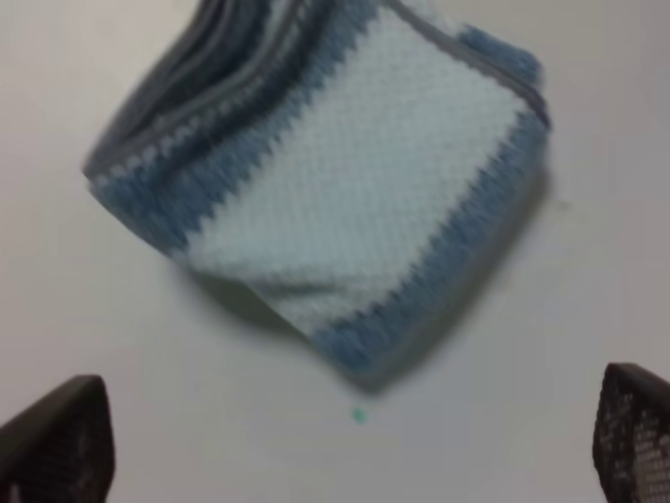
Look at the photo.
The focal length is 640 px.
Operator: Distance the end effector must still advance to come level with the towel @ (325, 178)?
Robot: 196 millimeters
